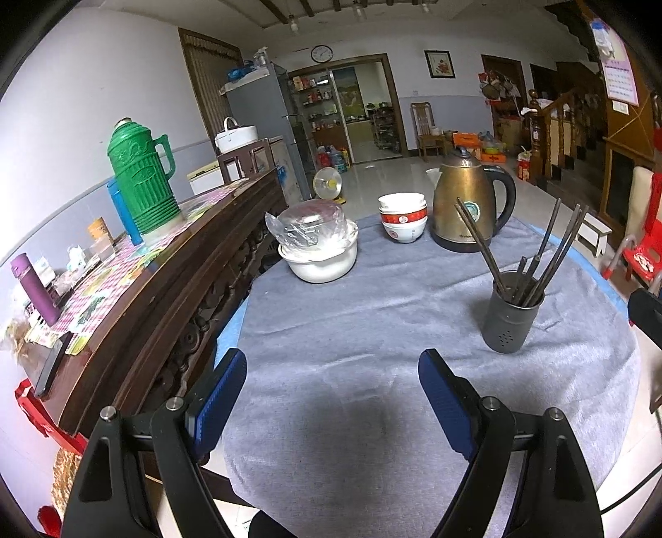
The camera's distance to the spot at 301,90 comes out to 137.7 inches.
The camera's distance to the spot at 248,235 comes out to 26.9 inches.
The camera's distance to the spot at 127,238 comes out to 29.8 inches.
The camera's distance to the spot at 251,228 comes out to 27.8 inches.
